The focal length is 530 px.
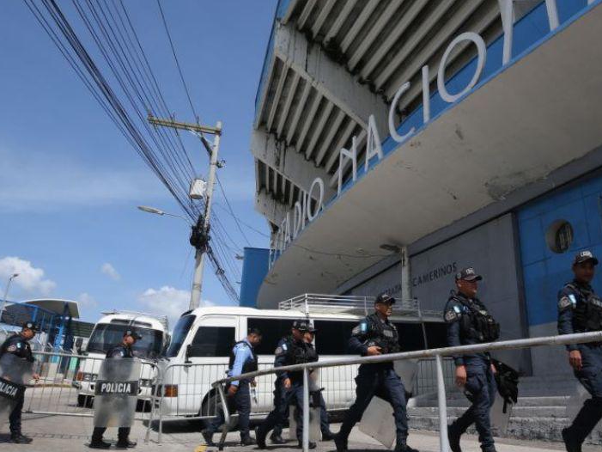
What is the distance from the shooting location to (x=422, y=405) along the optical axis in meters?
9.26

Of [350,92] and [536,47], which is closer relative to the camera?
[536,47]

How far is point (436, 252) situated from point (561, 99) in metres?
6.33

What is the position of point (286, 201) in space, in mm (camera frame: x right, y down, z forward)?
(-632, -1275, 26953)

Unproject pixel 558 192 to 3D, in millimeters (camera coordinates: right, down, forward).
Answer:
(5110, -675, 9951)

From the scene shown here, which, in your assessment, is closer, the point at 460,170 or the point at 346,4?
the point at 460,170

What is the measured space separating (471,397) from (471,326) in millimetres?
585

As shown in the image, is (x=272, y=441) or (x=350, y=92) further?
(x=350, y=92)

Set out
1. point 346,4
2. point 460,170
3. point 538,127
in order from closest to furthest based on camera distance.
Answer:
point 538,127
point 460,170
point 346,4

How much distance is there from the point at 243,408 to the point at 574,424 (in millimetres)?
4082

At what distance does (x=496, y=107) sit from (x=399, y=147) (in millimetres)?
2337

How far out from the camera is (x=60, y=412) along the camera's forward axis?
12.0m

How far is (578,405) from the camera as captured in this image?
3593 millimetres

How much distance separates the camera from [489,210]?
37.9 ft

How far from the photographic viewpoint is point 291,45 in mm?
15331

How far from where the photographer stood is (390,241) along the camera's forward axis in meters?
15.1

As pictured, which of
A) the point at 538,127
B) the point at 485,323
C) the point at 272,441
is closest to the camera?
the point at 485,323

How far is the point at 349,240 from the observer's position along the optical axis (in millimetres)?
16125

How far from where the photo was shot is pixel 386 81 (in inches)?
589

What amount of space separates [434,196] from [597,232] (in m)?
3.77

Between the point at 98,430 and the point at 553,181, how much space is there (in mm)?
8724

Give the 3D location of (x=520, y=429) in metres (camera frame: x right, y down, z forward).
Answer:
(2.57, 2.35, 5.99)

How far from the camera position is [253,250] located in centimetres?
2703
